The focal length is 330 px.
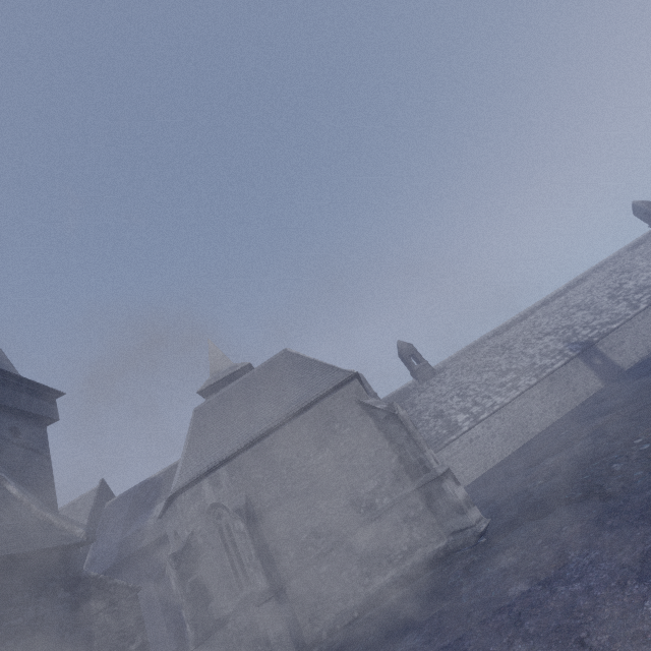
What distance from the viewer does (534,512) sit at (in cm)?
1095

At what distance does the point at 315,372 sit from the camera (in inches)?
656

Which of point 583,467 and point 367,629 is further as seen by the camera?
point 583,467

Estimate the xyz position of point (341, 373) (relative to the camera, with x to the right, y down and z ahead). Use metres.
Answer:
(0.75, 2.30, 15.52)

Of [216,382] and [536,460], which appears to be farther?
[216,382]

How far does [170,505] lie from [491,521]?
1405cm

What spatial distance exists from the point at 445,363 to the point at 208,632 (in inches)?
1090

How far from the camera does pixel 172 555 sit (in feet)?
43.3

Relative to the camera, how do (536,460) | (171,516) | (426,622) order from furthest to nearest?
(536,460) → (171,516) → (426,622)

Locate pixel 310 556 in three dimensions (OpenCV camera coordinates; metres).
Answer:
(-0.58, 9.13, 12.84)

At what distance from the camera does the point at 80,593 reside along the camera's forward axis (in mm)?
10055

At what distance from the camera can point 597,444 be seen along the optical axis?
13352 millimetres

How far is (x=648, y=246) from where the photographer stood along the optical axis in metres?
35.8

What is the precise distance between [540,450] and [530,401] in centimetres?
717

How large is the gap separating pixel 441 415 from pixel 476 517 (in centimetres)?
1565

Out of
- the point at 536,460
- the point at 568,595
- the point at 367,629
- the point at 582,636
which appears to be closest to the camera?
the point at 582,636

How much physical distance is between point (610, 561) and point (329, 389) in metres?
10.4

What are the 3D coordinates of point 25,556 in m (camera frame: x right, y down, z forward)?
(-8.35, 6.45, 9.07)

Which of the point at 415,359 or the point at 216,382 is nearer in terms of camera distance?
the point at 216,382

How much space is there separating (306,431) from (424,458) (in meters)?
5.16

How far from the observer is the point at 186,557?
1330 cm

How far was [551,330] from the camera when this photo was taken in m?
30.3

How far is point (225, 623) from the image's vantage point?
41.2 feet
